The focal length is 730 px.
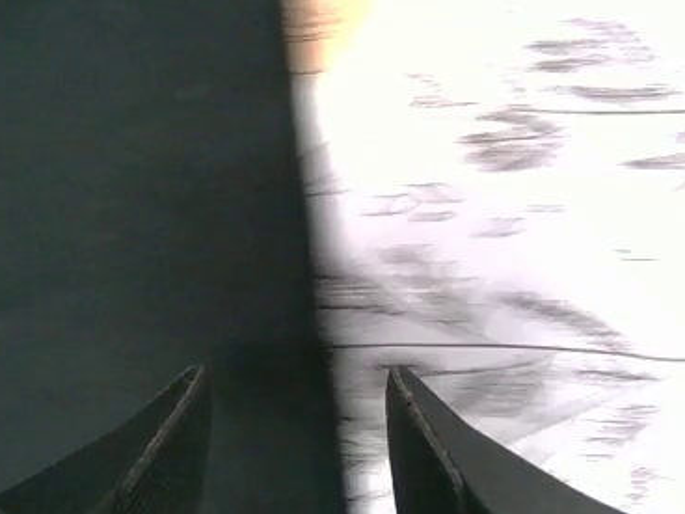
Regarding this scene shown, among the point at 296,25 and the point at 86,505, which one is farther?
the point at 296,25

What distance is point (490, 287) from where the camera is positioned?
0.143m

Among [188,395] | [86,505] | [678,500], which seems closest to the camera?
[86,505]

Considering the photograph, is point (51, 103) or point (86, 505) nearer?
point (86, 505)

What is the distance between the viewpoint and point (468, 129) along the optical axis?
0.134 meters

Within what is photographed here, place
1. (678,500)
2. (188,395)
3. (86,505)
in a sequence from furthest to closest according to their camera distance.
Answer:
(678,500) > (188,395) > (86,505)

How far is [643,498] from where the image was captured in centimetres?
15.0

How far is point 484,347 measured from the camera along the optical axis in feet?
0.481

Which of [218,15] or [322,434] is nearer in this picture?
[218,15]

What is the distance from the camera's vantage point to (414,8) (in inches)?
5.10

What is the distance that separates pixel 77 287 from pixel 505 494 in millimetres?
113

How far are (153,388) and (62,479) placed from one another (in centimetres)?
8.0

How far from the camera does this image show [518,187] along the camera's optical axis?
13.6cm

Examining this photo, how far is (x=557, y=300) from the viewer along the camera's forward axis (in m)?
0.141

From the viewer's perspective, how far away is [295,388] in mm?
158

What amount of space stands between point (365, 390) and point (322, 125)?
2.20 inches

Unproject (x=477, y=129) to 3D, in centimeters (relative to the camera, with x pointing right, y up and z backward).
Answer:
(2.4, 2.3, -13.4)

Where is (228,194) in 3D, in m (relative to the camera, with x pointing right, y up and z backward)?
(-0.023, 0.013, -0.148)

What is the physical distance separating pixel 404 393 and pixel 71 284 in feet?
0.267

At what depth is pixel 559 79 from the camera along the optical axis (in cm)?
12.9

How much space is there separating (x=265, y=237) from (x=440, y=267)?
3.6cm

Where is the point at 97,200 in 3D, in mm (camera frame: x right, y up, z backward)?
(-52, 12, -154)

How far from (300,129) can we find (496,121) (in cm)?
3.6
